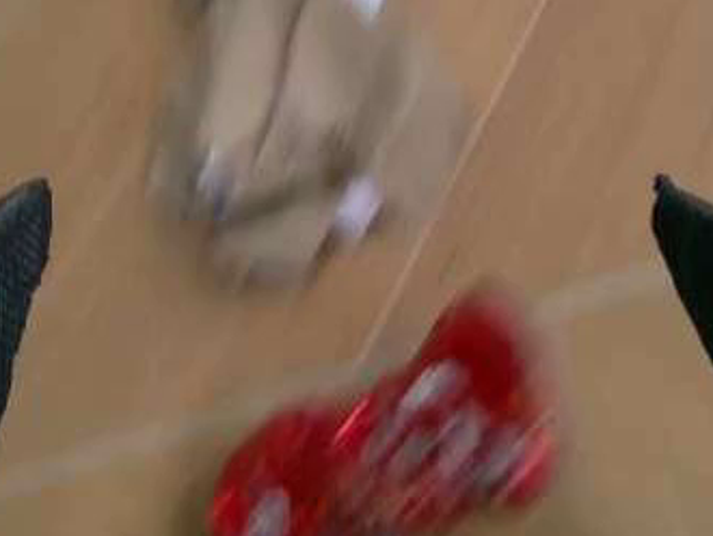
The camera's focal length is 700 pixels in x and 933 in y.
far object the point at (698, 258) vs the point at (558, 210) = point at (558, 210)
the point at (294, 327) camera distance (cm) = 30.4
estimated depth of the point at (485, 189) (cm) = 32.2
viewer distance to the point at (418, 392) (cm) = 26.2
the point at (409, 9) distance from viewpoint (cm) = 38.0
